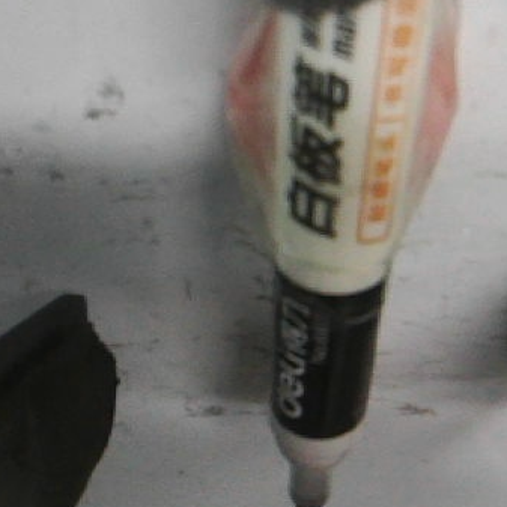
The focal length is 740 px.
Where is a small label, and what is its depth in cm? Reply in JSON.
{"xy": [325, 333], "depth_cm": 9.2}
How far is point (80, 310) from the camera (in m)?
0.105
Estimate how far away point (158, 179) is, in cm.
11.2
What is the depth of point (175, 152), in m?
0.110
